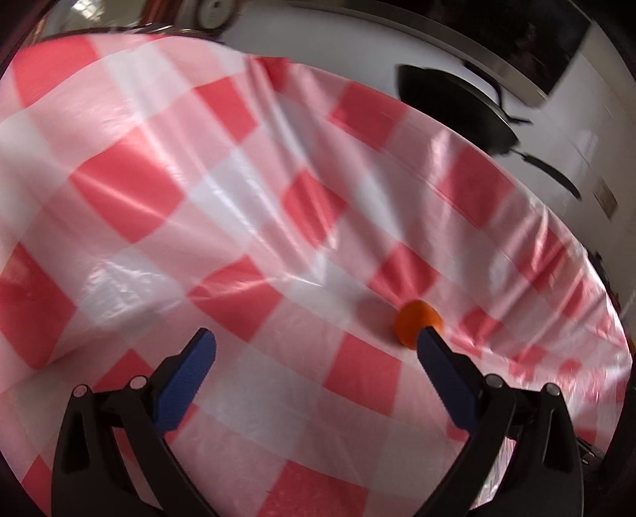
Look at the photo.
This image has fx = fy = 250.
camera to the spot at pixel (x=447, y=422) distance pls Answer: Approx. 150mm.
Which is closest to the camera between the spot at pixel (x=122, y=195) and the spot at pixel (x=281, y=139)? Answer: The spot at pixel (x=122, y=195).
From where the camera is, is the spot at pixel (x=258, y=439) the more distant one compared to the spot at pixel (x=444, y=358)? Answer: Yes.
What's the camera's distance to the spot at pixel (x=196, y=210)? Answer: Approx. 138mm.
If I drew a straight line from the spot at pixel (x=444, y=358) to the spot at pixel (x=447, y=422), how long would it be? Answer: Approx. 131mm.
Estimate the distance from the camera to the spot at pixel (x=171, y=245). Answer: Approx. 128mm.
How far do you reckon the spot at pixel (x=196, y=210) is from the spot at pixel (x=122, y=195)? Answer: Approx. 51mm.
